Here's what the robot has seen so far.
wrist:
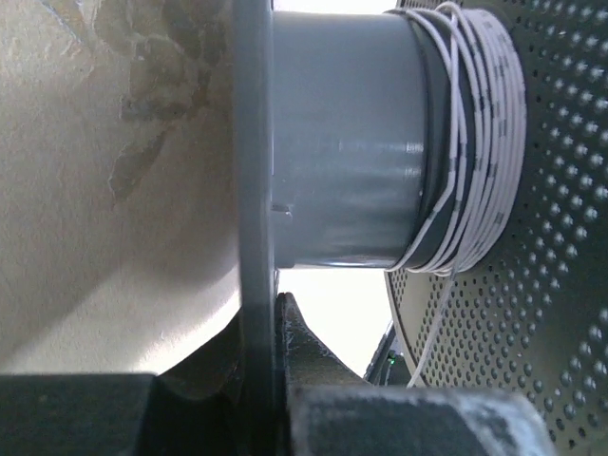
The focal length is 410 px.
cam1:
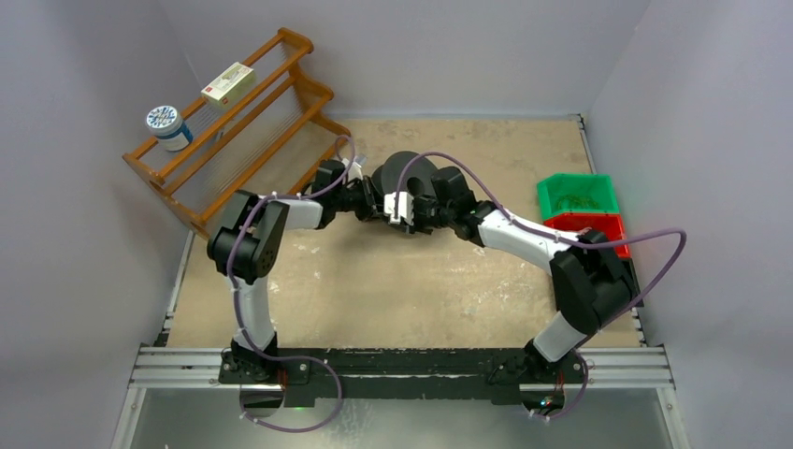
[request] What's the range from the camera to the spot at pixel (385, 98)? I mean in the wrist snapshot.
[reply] Maybe 10 centimetres.
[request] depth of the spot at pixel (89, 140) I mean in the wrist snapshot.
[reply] 13 centimetres, roughly.
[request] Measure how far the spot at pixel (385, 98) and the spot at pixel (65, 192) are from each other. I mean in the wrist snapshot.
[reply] ~10 centimetres
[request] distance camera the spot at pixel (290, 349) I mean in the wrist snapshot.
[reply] About 9 centimetres.
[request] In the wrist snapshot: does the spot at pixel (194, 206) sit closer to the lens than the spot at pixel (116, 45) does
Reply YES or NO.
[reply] NO
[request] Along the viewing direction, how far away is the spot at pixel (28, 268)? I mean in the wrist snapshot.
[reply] 12 centimetres or so.
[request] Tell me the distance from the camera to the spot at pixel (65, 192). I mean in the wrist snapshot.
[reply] It's roughly 13 centimetres from the lens.
